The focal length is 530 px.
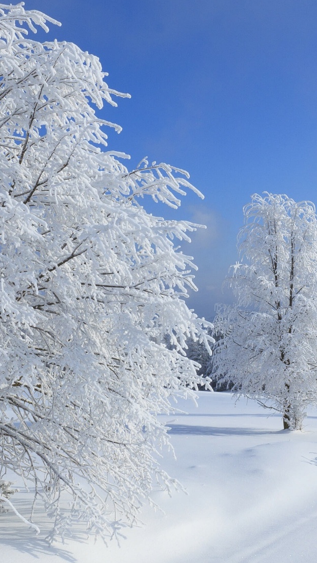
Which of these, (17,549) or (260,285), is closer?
(17,549)

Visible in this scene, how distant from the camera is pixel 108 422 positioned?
5708 millimetres

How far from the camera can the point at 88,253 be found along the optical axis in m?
5.14

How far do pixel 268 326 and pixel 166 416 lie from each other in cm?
1032

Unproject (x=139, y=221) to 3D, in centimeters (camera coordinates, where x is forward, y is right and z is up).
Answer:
(518, -19, 58)

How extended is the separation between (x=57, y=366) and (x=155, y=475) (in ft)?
6.02

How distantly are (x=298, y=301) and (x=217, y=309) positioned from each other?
2470 millimetres

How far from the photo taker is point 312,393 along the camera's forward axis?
14.6 metres

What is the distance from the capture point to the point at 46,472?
5.64 meters

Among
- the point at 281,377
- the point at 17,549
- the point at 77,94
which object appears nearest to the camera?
the point at 17,549

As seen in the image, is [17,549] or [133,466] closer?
[17,549]

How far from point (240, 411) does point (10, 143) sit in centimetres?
2326

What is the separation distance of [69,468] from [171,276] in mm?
2310

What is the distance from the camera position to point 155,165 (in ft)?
18.8

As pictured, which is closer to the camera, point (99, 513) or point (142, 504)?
point (99, 513)

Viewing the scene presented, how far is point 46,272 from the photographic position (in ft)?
16.9

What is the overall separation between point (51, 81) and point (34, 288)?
6.89ft

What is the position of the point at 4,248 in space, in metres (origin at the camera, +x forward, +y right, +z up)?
(5.10, -1.50, 0.32)

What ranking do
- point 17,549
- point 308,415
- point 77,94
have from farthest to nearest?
1. point 308,415
2. point 77,94
3. point 17,549

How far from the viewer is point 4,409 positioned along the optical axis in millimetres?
5428

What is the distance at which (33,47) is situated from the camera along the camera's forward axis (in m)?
5.75

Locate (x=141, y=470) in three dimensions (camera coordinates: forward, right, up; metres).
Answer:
(6.05, -0.19, -2.21)

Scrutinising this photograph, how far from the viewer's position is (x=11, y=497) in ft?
23.1
